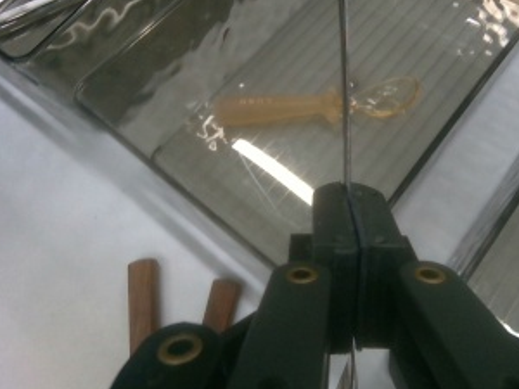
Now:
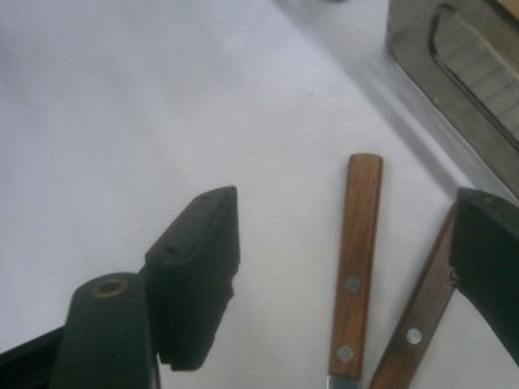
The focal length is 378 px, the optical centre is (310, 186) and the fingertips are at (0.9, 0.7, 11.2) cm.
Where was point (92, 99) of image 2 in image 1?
out of view
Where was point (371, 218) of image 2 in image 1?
[149, 315]
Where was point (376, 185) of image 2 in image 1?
[150, 285]
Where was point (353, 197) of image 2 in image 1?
[134, 301]
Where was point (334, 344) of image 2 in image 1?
out of view
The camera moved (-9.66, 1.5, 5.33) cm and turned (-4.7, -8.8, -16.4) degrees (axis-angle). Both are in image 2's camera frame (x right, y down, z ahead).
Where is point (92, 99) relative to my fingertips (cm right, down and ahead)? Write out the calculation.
In image 1: out of view, so can't triangulate
Depth by eye: about 21.6 cm
Right of the camera: about -12.6 cm
Down from the camera: about -5.1 cm
From the fingertips = (right, down, depth) - fingertips = (-12.6, -5.1, 21.6) - (0.9, 0.7, 11.2) = (-13.5, -5.8, 10.4) cm
If I closed now, would that point be between the fingertips? no
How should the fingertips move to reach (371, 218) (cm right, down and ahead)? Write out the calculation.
In image 1: (149, 315)
Lens distortion: small
With the camera's turn undone = (149, 315) rotated by (4.7, 8.8, 16.4) degrees = (193, 237)
Shift in x = 193 - 371 = -178 px
Pixels from centre = 193 - 310 = -117 px
Depth = (focal length * move right - pixels from centre * move ahead) / shift = (378 * (-9.66) - (-117) * 5.33) / (-178) = (-3651.48 - (-623.61)) / (-178) = -3027.87 / (-178) = 17.0 cm
Right of the camera = (x - centre x) * depth / focal length = (371 - 310) * 17.0 / 378 = 2.7 cm
Down from the camera = (y - centre y) * depth / focal length = (218 - 186) * 17.0 / 378 = 1.4 cm
From the fingertips = (right, down, depth) - fingertips = (2.7, 1.4, 17.0) - (0.9, 0.7, 11.2) = (1.8, 0.7, 5.8) cm
If I closed now, would that point be between the fingertips? no
